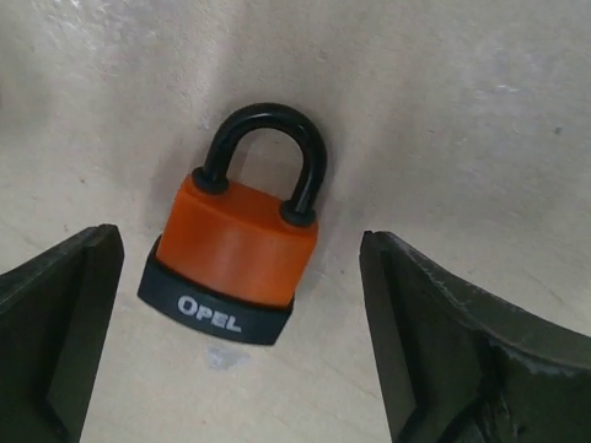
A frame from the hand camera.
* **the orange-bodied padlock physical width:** 40 millimetres
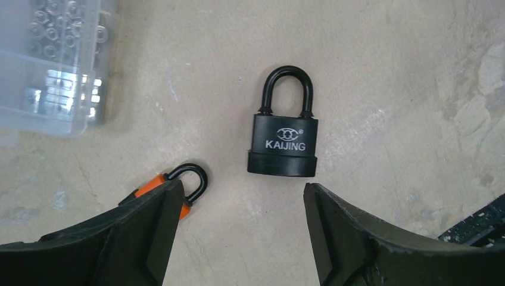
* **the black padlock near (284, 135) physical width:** 50 millimetres
